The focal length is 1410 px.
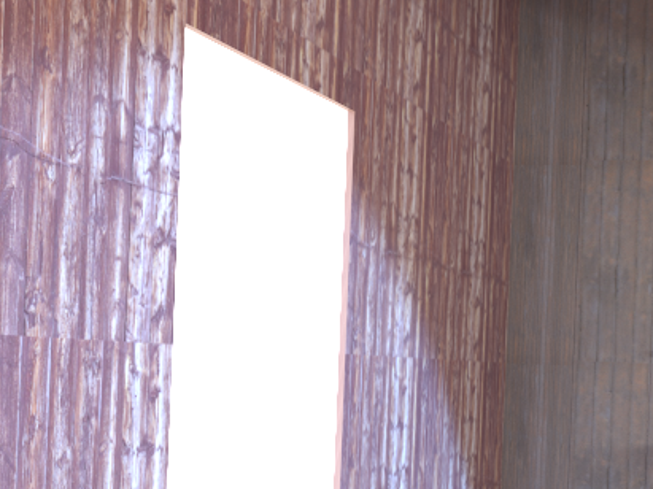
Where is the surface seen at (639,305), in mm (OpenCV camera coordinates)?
(1532, 294, 6803)

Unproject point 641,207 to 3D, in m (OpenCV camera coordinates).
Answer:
(1.54, -0.19, 6.85)

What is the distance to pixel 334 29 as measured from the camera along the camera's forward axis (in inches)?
191

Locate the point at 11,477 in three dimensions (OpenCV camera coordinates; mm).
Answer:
(-679, 508, 3137)

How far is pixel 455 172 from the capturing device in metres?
6.17

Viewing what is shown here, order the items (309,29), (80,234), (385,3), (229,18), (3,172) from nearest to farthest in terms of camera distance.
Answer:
1. (3,172)
2. (80,234)
3. (229,18)
4. (309,29)
5. (385,3)

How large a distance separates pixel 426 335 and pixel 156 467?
227cm

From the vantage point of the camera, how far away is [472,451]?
21.3 ft

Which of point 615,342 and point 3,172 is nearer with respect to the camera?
point 3,172

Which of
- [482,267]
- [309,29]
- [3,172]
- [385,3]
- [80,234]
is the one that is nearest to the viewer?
[3,172]

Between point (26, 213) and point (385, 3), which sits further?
point (385, 3)

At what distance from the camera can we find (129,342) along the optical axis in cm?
360

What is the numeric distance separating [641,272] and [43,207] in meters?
4.17

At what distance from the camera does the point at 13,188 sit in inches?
124

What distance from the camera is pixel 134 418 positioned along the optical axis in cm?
362

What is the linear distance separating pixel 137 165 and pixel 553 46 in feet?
12.7

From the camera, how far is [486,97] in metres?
6.62

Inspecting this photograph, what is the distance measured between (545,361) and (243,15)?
129 inches

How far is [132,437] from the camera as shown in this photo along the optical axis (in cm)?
361

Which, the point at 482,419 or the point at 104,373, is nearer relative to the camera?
the point at 104,373

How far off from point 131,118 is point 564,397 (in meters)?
3.82

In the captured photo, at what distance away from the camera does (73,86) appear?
3379 mm

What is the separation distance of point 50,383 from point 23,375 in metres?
0.11
